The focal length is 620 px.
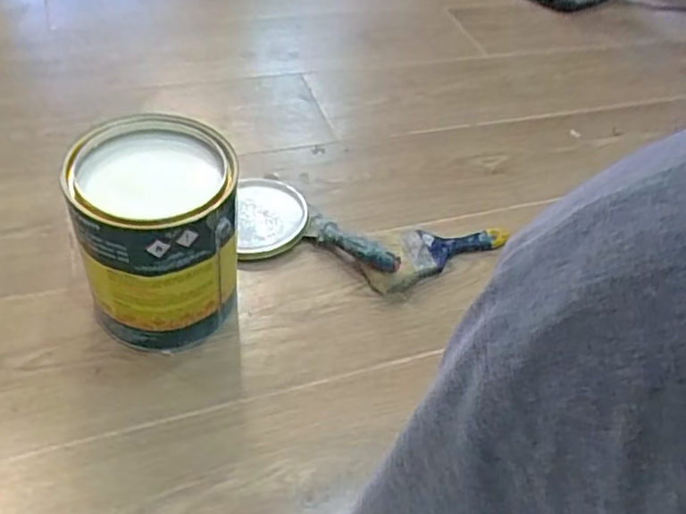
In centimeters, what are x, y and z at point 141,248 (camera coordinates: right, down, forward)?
(-18.7, -0.8, 57.5)

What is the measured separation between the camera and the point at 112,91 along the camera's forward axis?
3.526 feet

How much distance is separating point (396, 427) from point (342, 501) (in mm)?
101

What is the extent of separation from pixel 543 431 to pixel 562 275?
0.052 meters

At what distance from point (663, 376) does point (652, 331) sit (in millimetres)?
12

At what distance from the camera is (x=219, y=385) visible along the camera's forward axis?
67.9 cm

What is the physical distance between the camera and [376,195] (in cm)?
90.4

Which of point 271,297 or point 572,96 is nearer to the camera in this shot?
point 271,297

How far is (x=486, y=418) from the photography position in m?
0.210

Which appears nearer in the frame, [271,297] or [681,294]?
[681,294]

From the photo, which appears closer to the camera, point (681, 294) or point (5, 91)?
point (681, 294)

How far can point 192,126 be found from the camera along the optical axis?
2.141ft

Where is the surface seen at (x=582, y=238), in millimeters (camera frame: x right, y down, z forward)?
(72, -6, 187)

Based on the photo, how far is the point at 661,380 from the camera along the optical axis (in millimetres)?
168

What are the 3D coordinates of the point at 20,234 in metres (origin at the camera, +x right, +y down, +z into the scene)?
(-0.429, -0.030, 0.825)

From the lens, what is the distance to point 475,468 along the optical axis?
221 mm

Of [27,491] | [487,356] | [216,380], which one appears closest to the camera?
[487,356]

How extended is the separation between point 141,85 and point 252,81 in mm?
193

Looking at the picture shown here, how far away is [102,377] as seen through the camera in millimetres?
674

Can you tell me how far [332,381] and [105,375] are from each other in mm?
248

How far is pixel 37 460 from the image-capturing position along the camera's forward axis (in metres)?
0.606

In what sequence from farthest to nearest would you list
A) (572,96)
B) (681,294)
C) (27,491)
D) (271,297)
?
(572,96) > (271,297) > (27,491) > (681,294)

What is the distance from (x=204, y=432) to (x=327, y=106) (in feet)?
2.113
